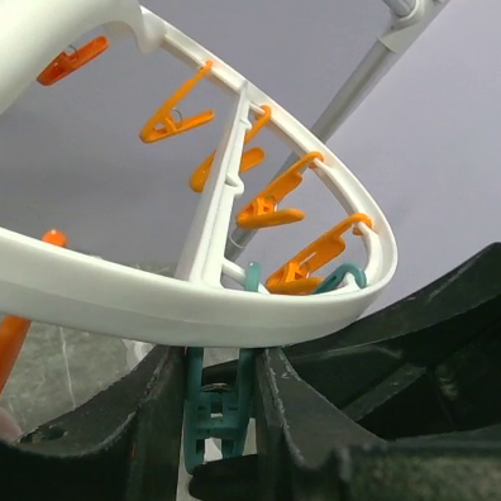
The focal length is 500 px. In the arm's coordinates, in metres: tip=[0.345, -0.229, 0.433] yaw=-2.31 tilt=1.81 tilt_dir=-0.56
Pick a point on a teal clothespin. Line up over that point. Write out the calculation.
Teal clothespin: pixel (216, 409)
Where the gripper would land: (204, 363)
Error right in the image ≈ 0.009 m
Error up in the image ≈ -0.010 m
Image right, in the arm's axes = (cos(yaw), sin(yaw)) = (cos(-2.31), sin(-2.31)) = (-0.674, -0.739)
Image up, in the arm's axes = (-sin(yaw), cos(yaw)) = (0.739, -0.674)
Move = error right · image right + error up · image up = 0.009 · (-0.674, -0.739) + (-0.010) · (0.739, -0.674) = (-0.013, 0.000) m
Target = tip + move = (0.345, -0.229) + (-0.013, 0.000) = (0.332, -0.229) m
Distance to move = √((-0.013)² + 0.000²) = 0.013 m
Already lined up (within 0.02 m)? 0.013 < 0.02, so yes
